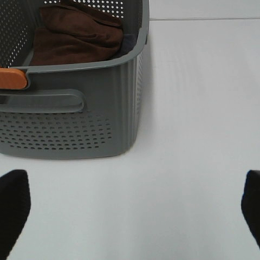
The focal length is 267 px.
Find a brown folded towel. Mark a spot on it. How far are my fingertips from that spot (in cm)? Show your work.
Where the fingertips would meet: at (137, 188), depth ≈ 12.1 cm
Brown folded towel: at (77, 38), depth ≈ 49.3 cm
Forward = object depth - fingertip depth = 49.3 - 12.1 = 37.2 cm
Right of the fingertips ≈ -11.1 cm
Down from the fingertips ≈ -17.9 cm
Straight-line distance = √(forward² + right² + down²) = √(37.2² + (-11.1)² + (-17.9)²) = 42.7 cm
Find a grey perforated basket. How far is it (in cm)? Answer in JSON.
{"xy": [63, 124], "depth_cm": 31.6}
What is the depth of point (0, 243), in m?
0.10
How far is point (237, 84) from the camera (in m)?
0.48
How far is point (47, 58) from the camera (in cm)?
49.0
